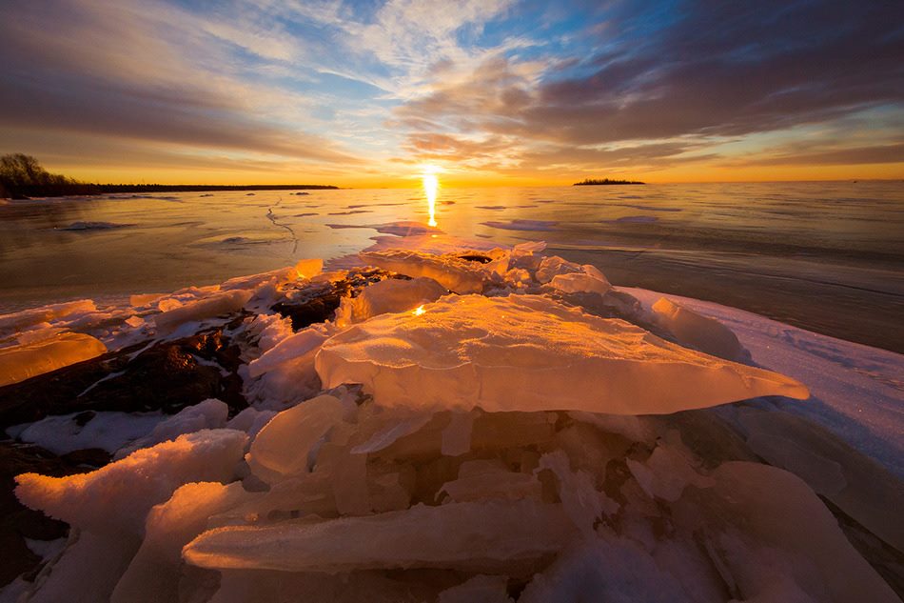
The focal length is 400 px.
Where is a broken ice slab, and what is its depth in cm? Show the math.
Position in the image: (532, 360)
Endpoints: (323, 349), (806, 391)
Span in pixels = √((806 - 323)² + (391 - 349)²) = 485 px
Actual span ≈ 98.0 cm
Distance = focal length × actual span / span in pixels = 400 × 98.0 / 485 = 80.8 cm
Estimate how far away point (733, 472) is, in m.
0.750
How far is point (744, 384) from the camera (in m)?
0.698
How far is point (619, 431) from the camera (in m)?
0.827
